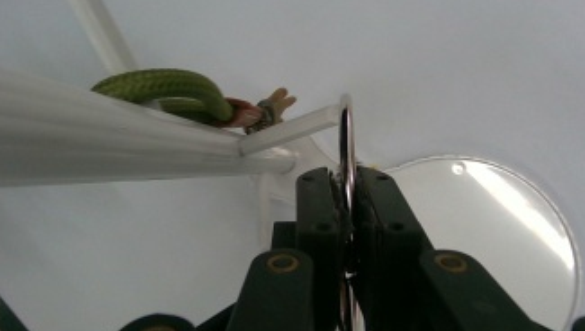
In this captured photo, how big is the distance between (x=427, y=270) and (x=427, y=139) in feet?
0.73

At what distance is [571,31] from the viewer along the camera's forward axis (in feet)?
0.84

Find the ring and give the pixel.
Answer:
(346, 139)

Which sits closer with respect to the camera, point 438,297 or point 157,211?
point 438,297

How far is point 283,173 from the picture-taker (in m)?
0.29

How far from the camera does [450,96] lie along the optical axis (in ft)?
0.90

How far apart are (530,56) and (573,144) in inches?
2.64

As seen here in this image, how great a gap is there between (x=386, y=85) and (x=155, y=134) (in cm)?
21.5

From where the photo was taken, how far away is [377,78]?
0.934ft

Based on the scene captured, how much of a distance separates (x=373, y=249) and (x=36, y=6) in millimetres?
379

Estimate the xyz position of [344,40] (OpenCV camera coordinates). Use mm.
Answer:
(39, -92, 289)

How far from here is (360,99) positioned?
28.7 cm

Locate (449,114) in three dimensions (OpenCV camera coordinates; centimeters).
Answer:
(11.1, -3.6, 27.4)

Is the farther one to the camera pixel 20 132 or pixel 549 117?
pixel 549 117

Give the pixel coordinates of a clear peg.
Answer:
(288, 130)

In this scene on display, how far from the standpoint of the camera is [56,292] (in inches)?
13.36

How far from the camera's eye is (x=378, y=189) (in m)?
0.10

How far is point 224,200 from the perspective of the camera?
0.31 metres
